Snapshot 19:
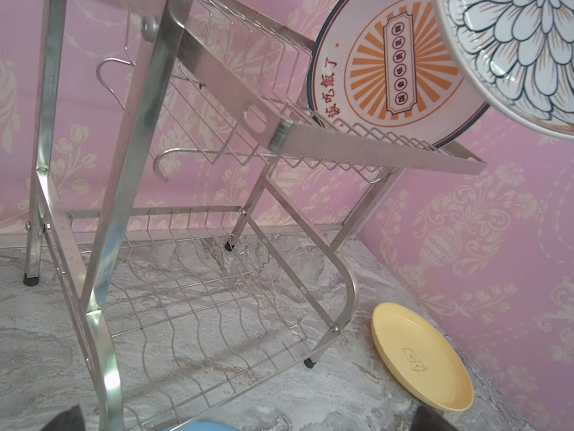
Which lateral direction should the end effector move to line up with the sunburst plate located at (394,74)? right
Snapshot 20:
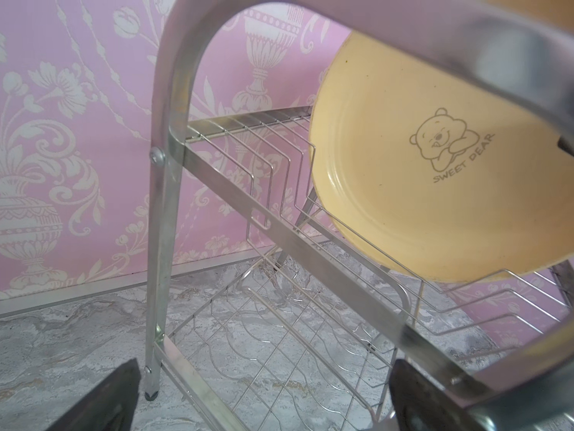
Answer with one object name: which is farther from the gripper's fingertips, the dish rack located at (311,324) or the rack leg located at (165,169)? dish rack
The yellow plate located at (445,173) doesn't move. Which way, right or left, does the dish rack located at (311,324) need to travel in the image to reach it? right
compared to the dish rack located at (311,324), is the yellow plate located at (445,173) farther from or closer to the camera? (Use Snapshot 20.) closer
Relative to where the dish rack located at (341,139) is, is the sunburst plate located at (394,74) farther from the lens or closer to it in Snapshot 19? farther
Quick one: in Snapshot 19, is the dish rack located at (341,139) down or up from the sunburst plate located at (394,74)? down
